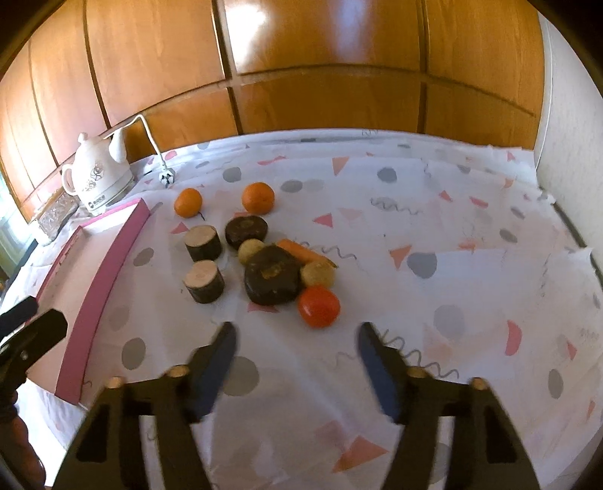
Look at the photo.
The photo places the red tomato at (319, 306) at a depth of 6.2in.
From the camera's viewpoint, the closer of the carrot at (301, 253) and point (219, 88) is the carrot at (301, 253).
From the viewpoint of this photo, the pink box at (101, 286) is 7.4in away.
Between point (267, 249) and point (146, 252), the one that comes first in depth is point (267, 249).
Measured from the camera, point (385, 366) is 3.1in away.
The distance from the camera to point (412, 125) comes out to 14.7in.
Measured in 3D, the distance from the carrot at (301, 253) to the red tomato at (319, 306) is 2.4in.
